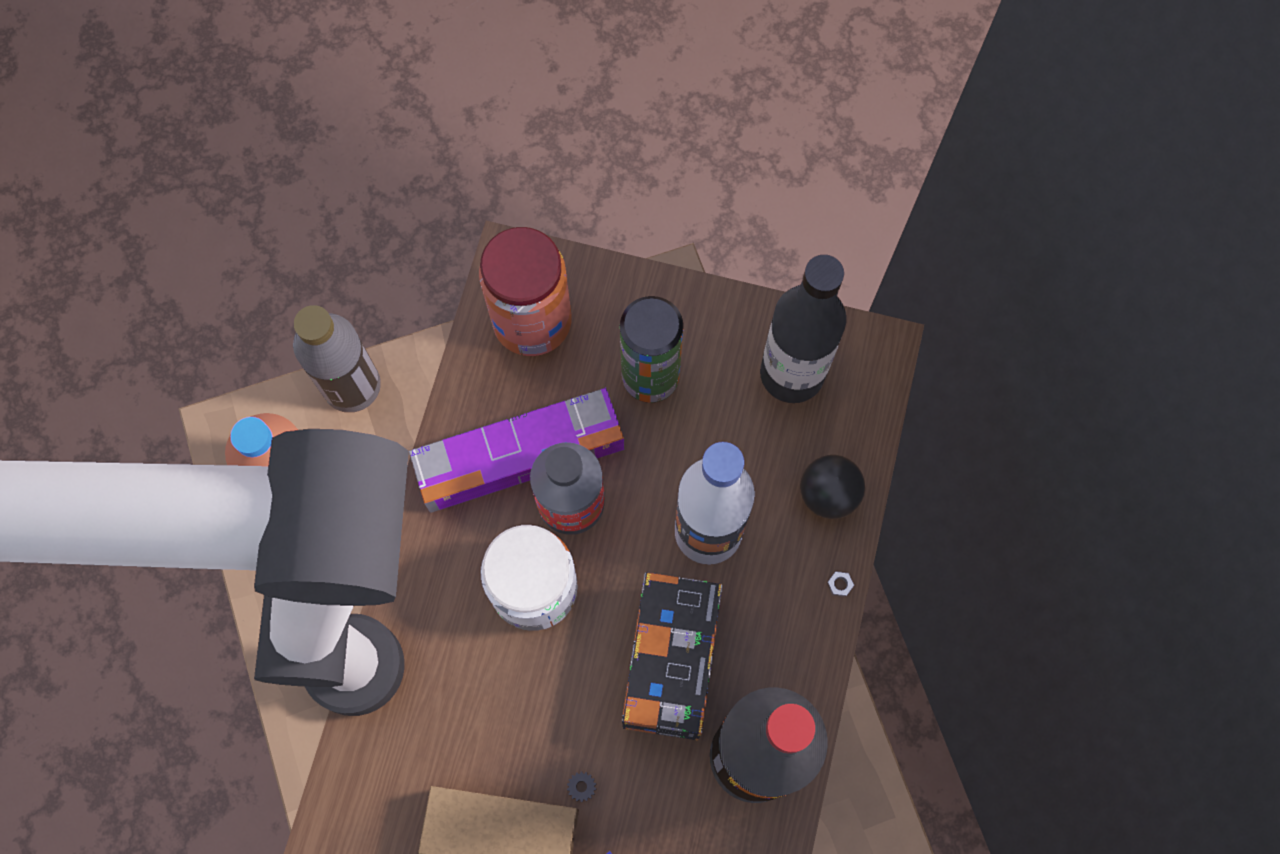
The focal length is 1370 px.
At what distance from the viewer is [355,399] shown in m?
1.227

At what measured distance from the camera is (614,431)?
121.2 centimetres

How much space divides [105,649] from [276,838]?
397mm

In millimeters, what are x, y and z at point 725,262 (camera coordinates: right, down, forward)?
(143, -275, 2296)

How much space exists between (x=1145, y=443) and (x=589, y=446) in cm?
46.1

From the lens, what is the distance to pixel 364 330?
89.00 inches

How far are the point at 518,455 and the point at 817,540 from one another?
0.275 metres

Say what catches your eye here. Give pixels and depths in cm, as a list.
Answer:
- can (651,348): 113.1 cm

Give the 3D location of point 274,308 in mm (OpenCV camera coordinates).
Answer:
(-604, -196, 2272)

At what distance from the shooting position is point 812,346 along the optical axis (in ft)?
3.678

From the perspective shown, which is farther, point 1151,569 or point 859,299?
point 859,299

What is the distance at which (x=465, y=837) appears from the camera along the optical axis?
1106 millimetres

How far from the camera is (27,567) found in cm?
214.6

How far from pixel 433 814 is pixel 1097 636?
2.157ft

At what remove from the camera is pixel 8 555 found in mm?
648

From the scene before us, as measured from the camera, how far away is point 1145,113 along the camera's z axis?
93.5 centimetres

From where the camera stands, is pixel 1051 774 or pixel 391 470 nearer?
pixel 391 470

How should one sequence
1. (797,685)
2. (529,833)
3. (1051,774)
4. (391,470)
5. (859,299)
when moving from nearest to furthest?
(391,470), (529,833), (797,685), (1051,774), (859,299)
